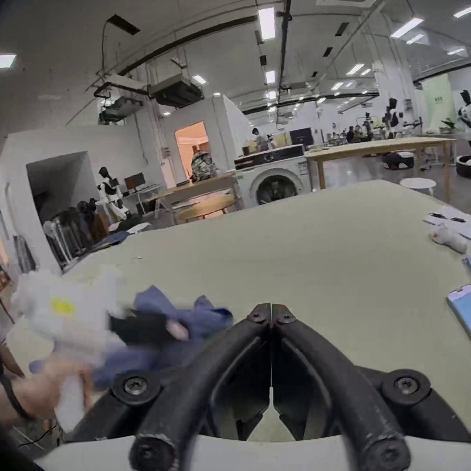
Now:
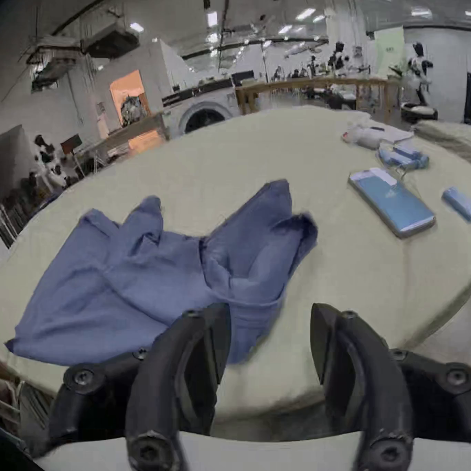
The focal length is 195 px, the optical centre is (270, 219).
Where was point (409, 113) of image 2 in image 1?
[465, 167]
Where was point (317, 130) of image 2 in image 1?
[403, 223]
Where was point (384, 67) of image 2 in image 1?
[436, 121]
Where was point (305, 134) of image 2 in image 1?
[394, 228]
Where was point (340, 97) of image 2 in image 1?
[397, 156]
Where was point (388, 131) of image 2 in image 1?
[469, 223]
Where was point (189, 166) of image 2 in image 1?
[283, 259]
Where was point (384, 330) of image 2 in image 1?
out of view
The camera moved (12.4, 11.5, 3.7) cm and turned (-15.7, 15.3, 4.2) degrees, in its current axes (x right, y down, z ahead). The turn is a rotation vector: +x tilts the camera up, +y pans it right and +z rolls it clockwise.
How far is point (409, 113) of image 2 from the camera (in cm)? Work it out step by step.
Same point in image 1: (465, 167)
Lens distortion: too large to triangulate
Depth ≈ 255.6 cm
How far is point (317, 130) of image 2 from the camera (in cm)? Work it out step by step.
Same point in image 1: (403, 223)
Lens distortion: too large to triangulate
Depth ≈ 59.1 cm
